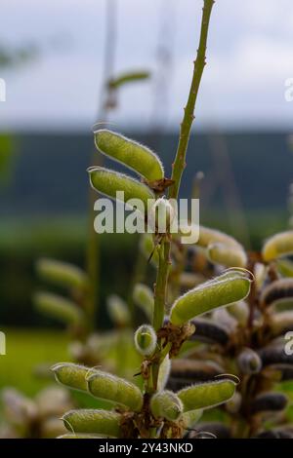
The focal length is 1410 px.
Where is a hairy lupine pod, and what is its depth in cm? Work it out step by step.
Position in the image: (210, 296)
Endpoints: (170, 316), (249, 279)
Size in pixels = √((249 − 170)² + (316 − 279)²) = 87 px
Actual size ≈ 3.7 cm
Depth = focal length × actual size / size in pixels = 1410 × 3.7 / 87 = 60.0 cm
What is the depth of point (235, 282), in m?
0.589
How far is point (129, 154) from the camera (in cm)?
60.8
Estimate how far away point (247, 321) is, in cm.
73.4
